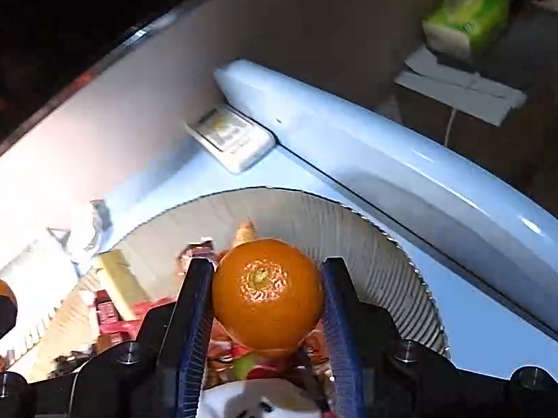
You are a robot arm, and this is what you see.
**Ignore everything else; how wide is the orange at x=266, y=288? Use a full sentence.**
The real-world width of the orange at x=266, y=288 is close to 0.031m.

